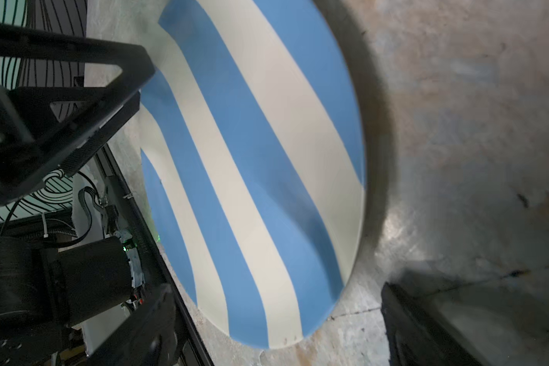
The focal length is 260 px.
Pointing the fingers straight at the blue-and-cream striped plate at column 254, row 164 calls for a shift of 9 mm to the left and 20 mm up.
